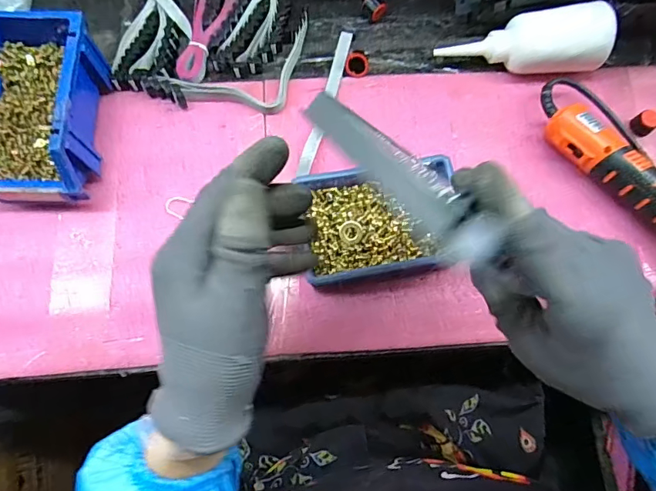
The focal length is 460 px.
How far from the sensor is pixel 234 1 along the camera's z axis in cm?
50.7

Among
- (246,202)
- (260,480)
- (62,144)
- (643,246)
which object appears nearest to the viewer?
(246,202)

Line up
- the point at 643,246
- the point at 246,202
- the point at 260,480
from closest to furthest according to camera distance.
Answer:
the point at 246,202 → the point at 643,246 → the point at 260,480

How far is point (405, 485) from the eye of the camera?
293 mm

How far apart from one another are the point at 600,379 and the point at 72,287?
1.390 feet

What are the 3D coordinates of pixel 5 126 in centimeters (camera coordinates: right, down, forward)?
(-29.3, -10.7, 43.0)

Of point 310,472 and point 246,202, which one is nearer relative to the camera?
point 246,202

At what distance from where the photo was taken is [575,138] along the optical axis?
1.432 feet

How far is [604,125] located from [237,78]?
365mm

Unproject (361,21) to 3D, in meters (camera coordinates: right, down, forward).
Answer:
(0.037, -0.243, 0.516)

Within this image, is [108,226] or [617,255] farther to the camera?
[108,226]

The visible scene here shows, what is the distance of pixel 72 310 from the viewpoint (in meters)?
0.42

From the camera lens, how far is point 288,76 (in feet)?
1.60

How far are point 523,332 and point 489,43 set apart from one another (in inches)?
13.67

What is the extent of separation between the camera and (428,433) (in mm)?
521

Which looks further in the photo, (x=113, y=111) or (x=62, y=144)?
(x=113, y=111)

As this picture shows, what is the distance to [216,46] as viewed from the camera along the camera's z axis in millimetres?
490

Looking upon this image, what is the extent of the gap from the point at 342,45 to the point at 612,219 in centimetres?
32.3

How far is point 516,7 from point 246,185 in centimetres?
40.6

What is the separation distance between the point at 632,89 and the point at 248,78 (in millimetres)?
404

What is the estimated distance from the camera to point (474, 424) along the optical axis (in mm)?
518

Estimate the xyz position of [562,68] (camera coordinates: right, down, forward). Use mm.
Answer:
(237, -177, 473)

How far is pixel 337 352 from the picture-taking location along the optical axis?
1.379 feet
